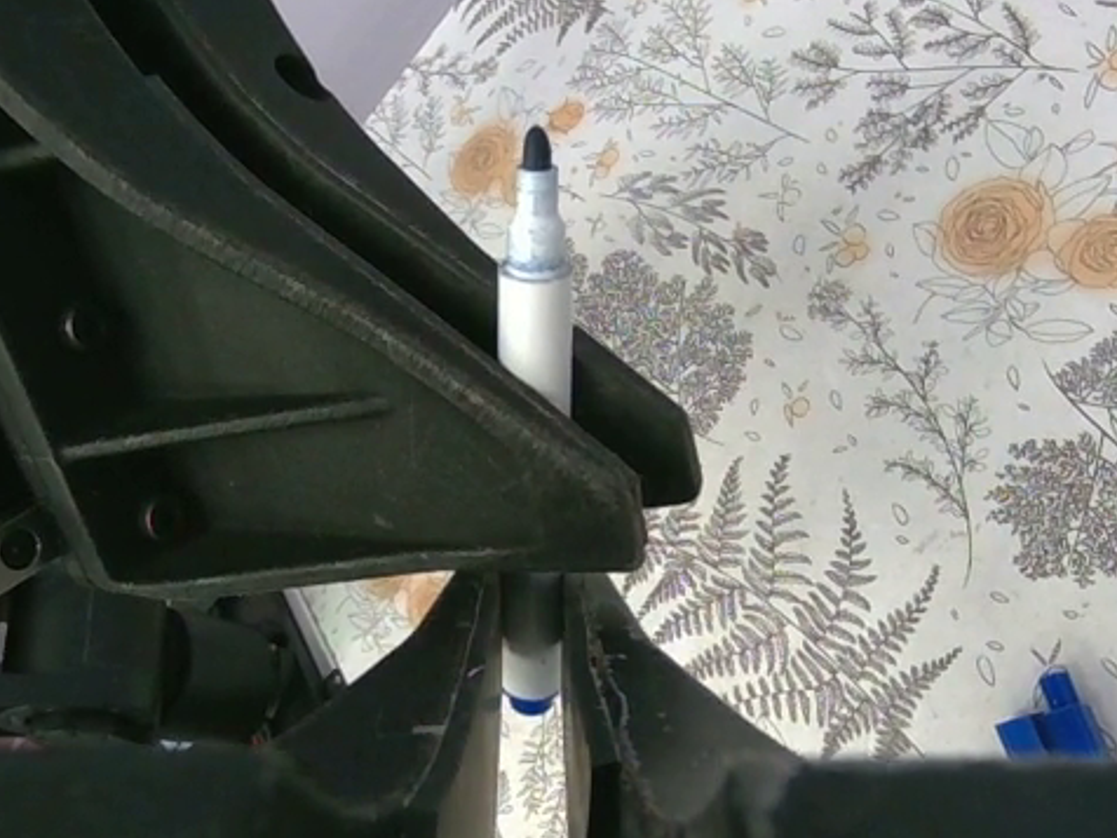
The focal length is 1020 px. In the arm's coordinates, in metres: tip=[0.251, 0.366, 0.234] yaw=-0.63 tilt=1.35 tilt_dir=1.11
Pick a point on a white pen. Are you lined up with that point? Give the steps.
White pen: at (533, 285)
Going straight down, the gripper lands at: (534, 580)
Offset right in the image ≈ 0.025 m
Offset up in the image ≈ 0.024 m
Image right, in the arm's axes = (cos(yaw), sin(yaw)) = (cos(-0.63), sin(-0.63)) = (0.808, -0.589)
Image up, in the arm's axes = (-sin(yaw), cos(yaw)) = (0.589, 0.808)
Move = offset right * image right + offset up * image up = 0.025 * (0.808, -0.589) + 0.024 * (0.589, 0.808) = (0.034, 0.005) m
New position = tip + move = (0.251, 0.366) + (0.034, 0.005) = (0.285, 0.371) m
Distance to move = sqrt(0.034^2 + 0.005^2) = 0.034 m
Lined up (within 0.02 m)? 0.034 >= 0.02, so no
